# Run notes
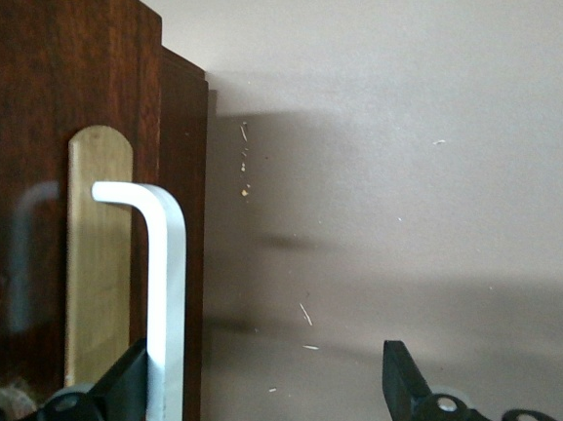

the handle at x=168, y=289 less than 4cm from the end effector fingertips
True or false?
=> false
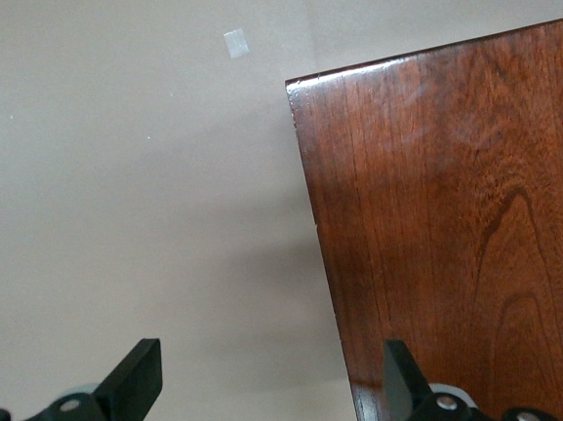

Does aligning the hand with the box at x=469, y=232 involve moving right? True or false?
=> true
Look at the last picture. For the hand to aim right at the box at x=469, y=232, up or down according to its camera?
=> Go up to aim at the box at x=469, y=232.
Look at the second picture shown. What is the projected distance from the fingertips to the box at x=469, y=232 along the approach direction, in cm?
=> 13.4cm along the approach axis.
